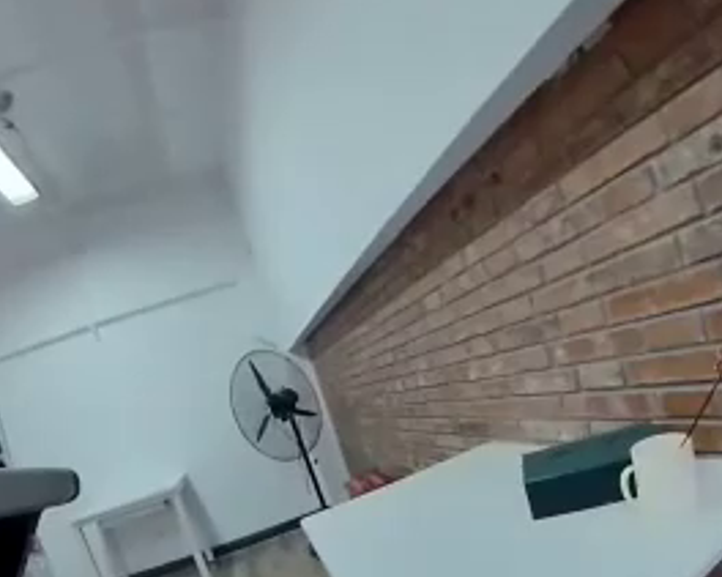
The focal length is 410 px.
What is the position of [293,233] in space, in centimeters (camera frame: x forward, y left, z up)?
(208.2, 32.7, 27.8)

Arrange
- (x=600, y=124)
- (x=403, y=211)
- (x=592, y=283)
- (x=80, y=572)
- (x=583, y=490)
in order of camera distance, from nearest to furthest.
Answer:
(x=583, y=490) → (x=600, y=124) → (x=592, y=283) → (x=403, y=211) → (x=80, y=572)

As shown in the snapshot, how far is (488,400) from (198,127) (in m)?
2.860

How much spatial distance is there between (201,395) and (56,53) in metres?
2.521

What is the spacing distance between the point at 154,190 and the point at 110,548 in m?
3.094

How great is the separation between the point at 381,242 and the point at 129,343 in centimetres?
261.8

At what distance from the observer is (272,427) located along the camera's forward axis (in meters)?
2.670

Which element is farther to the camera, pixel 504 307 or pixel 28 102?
pixel 28 102

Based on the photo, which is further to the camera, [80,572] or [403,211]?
[80,572]

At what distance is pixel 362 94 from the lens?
1.091 metres

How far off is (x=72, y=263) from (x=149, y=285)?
729mm

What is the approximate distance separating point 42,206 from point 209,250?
149.3 centimetres

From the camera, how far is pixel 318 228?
1.719 m

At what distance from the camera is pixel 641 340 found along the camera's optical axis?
2.199ft

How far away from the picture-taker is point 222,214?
3575 mm

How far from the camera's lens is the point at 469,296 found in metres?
1.140

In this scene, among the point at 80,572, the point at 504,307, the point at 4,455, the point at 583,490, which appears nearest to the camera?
the point at 583,490

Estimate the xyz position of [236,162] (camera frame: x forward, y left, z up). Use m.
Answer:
(2.947, 0.866, 0.930)

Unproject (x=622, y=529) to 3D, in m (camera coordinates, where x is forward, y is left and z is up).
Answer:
(0.458, -0.369, -0.300)

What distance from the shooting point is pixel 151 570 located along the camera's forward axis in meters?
2.456

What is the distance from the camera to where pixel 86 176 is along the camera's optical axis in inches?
114.45

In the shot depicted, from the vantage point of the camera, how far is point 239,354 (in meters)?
3.236

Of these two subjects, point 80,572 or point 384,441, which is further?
point 80,572
